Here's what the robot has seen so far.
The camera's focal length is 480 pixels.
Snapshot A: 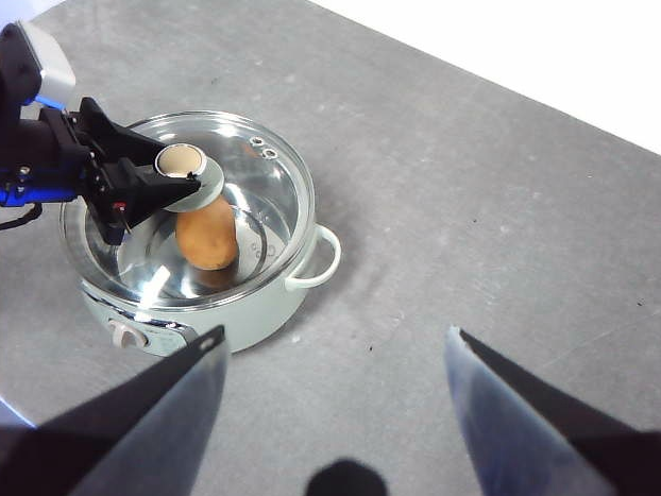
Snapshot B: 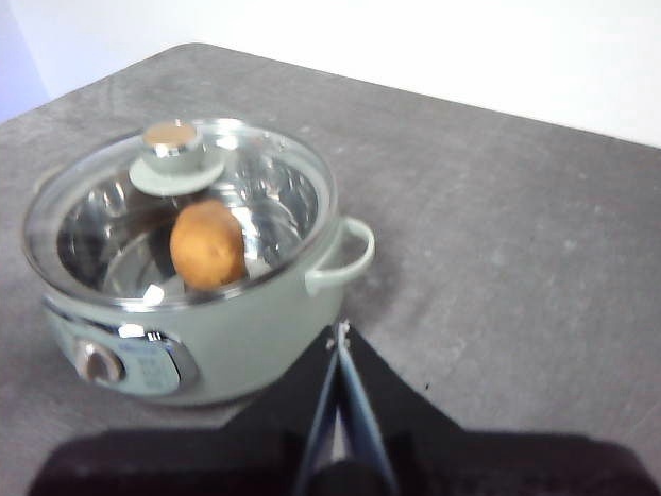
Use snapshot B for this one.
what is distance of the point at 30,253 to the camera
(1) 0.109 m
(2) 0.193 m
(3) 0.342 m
(3)

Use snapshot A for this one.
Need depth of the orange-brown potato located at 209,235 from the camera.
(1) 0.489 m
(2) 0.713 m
(1)

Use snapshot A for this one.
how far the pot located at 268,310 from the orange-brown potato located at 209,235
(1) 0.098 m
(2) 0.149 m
(1)

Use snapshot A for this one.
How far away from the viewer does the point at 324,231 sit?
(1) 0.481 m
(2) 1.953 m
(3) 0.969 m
(1)

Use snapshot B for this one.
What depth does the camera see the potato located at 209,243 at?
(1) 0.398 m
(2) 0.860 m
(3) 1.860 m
(1)

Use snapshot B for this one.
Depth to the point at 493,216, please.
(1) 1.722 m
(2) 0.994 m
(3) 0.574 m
(3)

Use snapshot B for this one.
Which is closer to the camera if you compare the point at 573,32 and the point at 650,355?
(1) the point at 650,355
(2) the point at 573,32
(1)

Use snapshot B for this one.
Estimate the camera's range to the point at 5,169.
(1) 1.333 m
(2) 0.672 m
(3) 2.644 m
(2)

